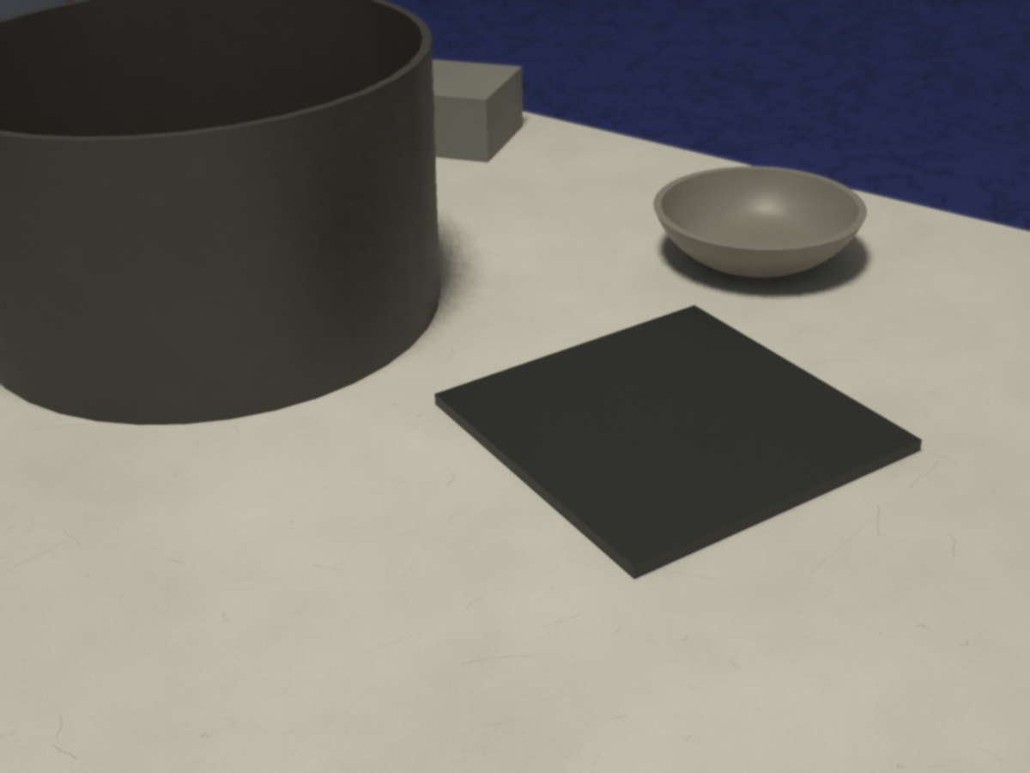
Q1. Find the distance between the spot at pixel (399, 333) and the camera.
A1. It's 0.444 m away.

Q2. i need the depth for the spot at pixel (669, 531)
A2. 0.353 m, roughly.

Q3. How far off is the tile at (672, 435) from whoever took this picture?
A3. About 0.393 m.

Q4. What's the depth to the bowl at (759, 218)?
A4. It's about 0.525 m away.

